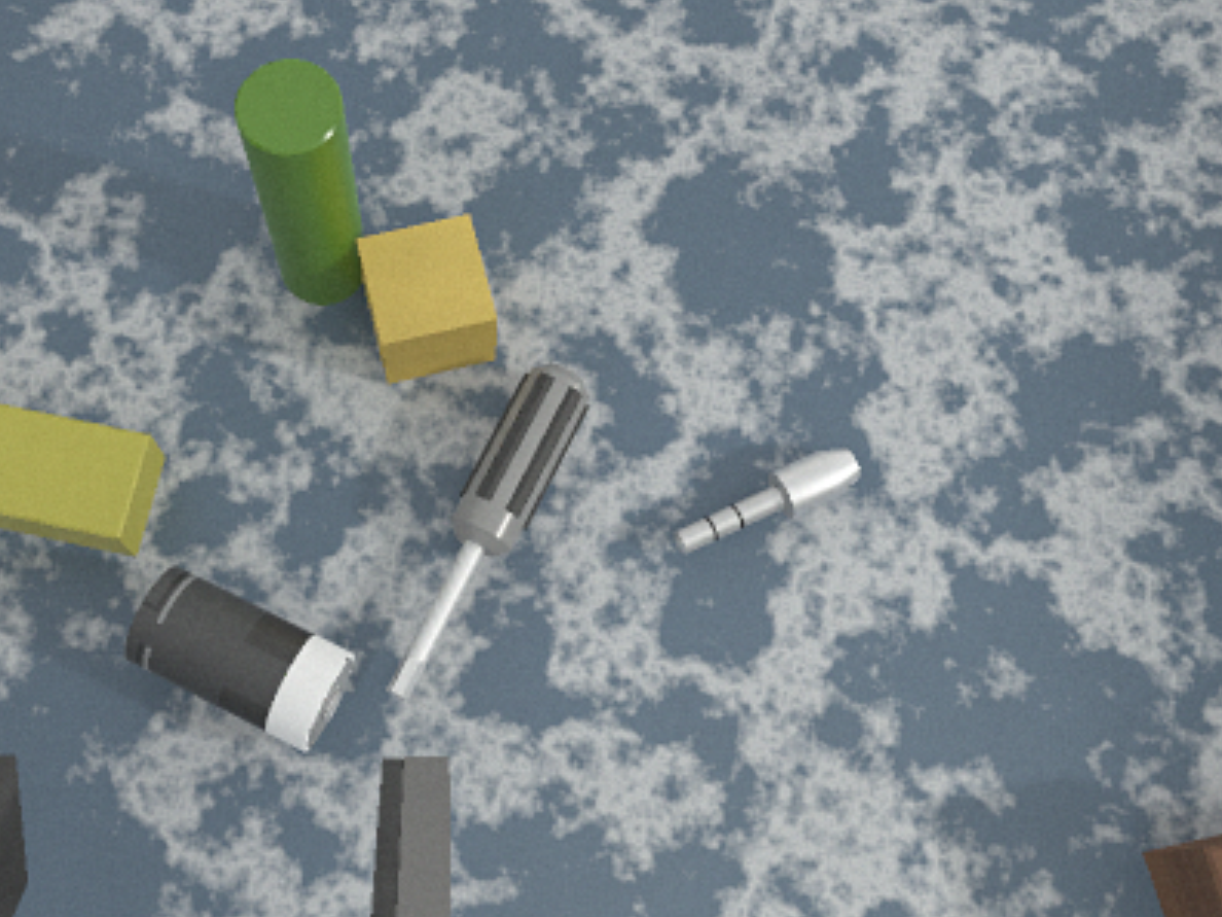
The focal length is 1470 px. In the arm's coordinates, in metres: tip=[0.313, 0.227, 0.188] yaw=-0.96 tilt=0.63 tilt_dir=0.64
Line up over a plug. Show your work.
Plug: pixel (782, 492)
Where the gripper would land if lowered vertically: (353, 862)
Gap right in the picture: about 0.107 m
Gap up in the picture: about 0.091 m
Picture right, in the arm's axes = (cos(yaw), sin(yaw)) = (cos(-0.96), sin(-0.96)) = (0.574, -0.819)
Picture up, in the arm's axes = (-sin(yaw), cos(yaw)) = (0.819, 0.574)
Move = gap right * picture right + gap up * picture up = 0.107 * (0.574, -0.819) + 0.091 * (0.819, 0.574) = (0.136, -0.035) m
Target = tip + move = (0.313, 0.227) + (0.136, -0.035) = (0.449, 0.192) m
Length of the move = sqrt(0.136^2 + (-0.035)^2) = 0.140 m
Lined up to begin with (within 0.02 m)? 0.140 >= 0.02, so no
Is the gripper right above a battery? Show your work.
Battery: pixel (239, 656)
Where the gripper would land if lowered vertically: (353, 862)
Gap right in the picture: about -0.027 m
Gap up in the picture: about 0.046 m
Picture right, in the arm's axes = (cos(yaw), sin(yaw)) = (cos(-0.96), sin(-0.96)) = (0.574, -0.819)
Picture up, in the arm's axes = (-sin(yaw), cos(yaw)) = (0.819, 0.574)
Move = gap right * picture right + gap up * picture up = -0.027 * (0.574, -0.819) + 0.046 * (0.819, 0.574) = (0.022, 0.049) m
Target = tip + move = (0.313, 0.227) + (0.022, 0.049) = (0.335, 0.276) m
Length of the move = sqrt(0.022^2 + 0.049^2) = 0.054 m
Lined up (within 0.02 m)? 0.054 >= 0.02, so no
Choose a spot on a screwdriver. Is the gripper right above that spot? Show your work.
Screwdriver: pixel (501, 495)
Where the gripper would land if lowered vertically: (353, 862)
Gap right in the picture: about 0.036 m
Gap up in the picture: about 0.087 m
Picture right, in the arm's axes = (cos(yaw), sin(yaw)) = (cos(-0.96), sin(-0.96)) = (0.574, -0.819)
Picture up, in the arm's axes = (-sin(yaw), cos(yaw)) = (0.819, 0.574)
Move = gap right * picture right + gap up * picture up = 0.036 * (0.574, -0.819) + 0.087 * (0.819, 0.574) = (0.092, 0.020) m
Target = tip + move = (0.313, 0.227) + (0.092, 0.020) = (0.405, 0.247) m
Length of the move = sqrt(0.092^2 + 0.020^2) = 0.094 m
Lined up (within 0.02 m)? 0.094 >= 0.02, so no
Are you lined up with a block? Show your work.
Block: pixel (10, 467)
Where the gripper would land if lowered vertically: (353, 862)
Gap right in the picture: about -0.087 m
Gap up in the picture: about 0.092 m
Picture right, in the arm's axes = (cos(yaw), sin(yaw)) = (cos(-0.96), sin(-0.96)) = (0.574, -0.819)
Picture up, in the arm's axes = (-sin(yaw), cos(yaw)) = (0.819, 0.574)
Move = gap right * picture right + gap up * picture up = -0.087 * (0.574, -0.819) + 0.092 * (0.819, 0.574) = (0.025, 0.124) m
Target = tip + move = (0.313, 0.227) + (0.025, 0.124) = (0.338, 0.351) m
Length of the move = sqrt(0.025^2 + 0.124^2) = 0.126 m
Lined up (within 0.02 m)? 0.126 >= 0.02, so no
